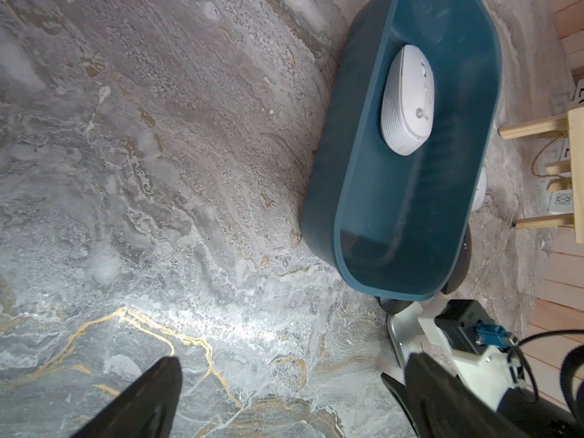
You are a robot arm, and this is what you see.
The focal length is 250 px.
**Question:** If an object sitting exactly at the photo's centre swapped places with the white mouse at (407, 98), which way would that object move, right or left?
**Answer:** right

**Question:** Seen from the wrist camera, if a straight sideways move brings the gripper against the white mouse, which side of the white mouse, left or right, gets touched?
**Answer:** left

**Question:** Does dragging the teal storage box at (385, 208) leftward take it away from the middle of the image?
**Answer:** no

